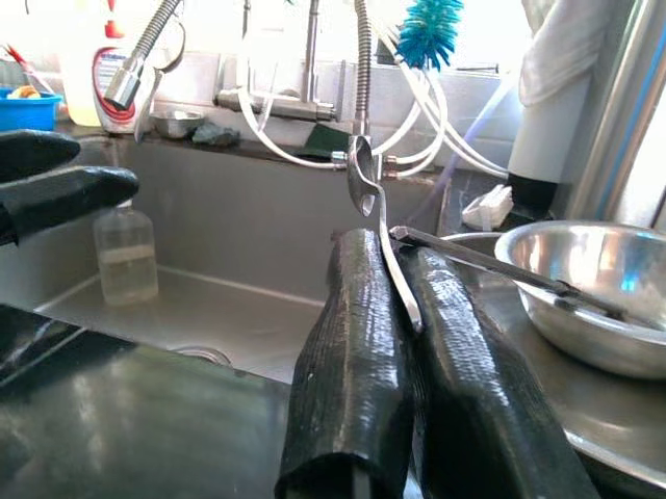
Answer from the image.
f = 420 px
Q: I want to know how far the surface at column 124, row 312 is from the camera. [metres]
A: 0.593 m
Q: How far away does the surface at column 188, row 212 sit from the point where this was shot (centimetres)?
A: 64.2 cm
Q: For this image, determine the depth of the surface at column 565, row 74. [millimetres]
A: 367 mm
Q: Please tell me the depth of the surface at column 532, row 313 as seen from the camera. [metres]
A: 0.196 m
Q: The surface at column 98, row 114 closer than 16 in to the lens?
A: No
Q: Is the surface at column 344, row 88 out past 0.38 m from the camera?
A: Yes
